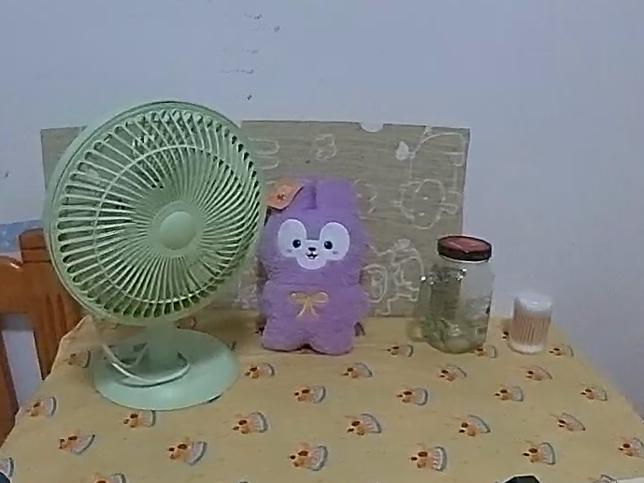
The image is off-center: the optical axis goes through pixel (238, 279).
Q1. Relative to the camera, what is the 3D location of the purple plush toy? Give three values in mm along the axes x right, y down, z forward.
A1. (80, -70, 713)

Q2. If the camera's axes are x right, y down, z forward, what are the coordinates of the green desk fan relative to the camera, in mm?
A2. (-81, -97, 497)

